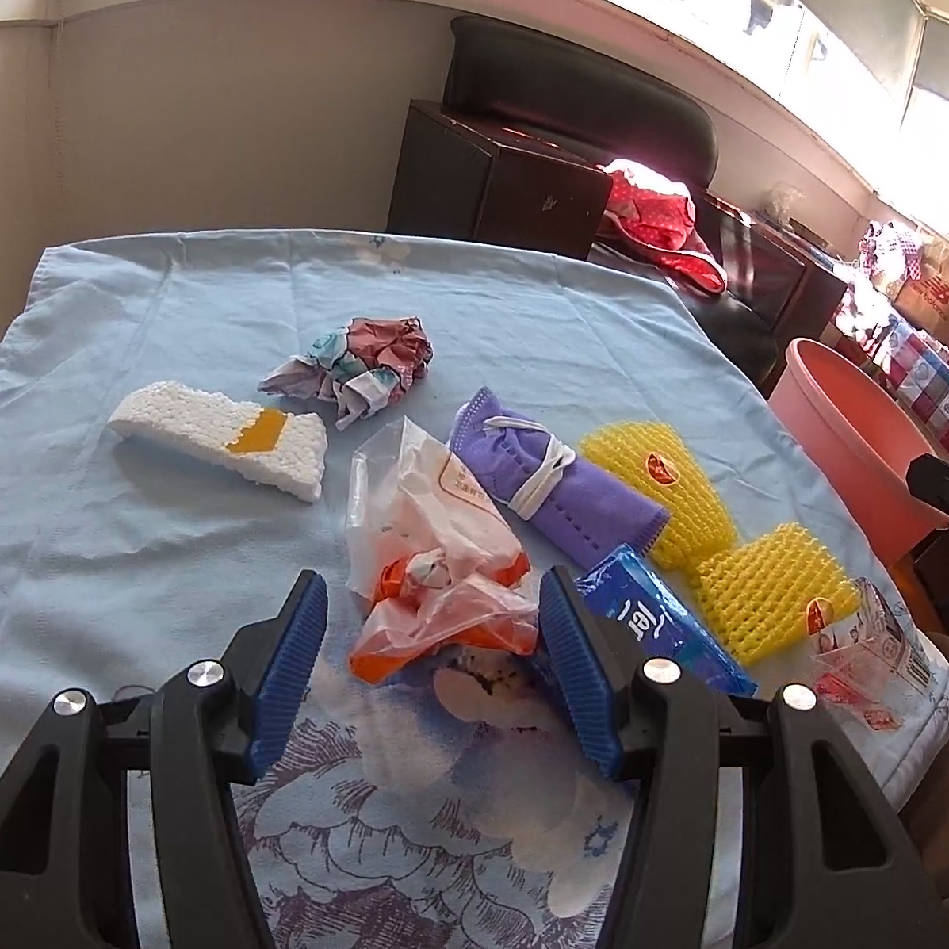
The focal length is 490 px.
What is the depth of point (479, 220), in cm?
59.8
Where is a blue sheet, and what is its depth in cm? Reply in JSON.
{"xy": [434, 807], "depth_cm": 11.0}
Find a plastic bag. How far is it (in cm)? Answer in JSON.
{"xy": [438, 564], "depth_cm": 12.8}
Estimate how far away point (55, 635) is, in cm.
11.5
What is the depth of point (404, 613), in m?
0.125
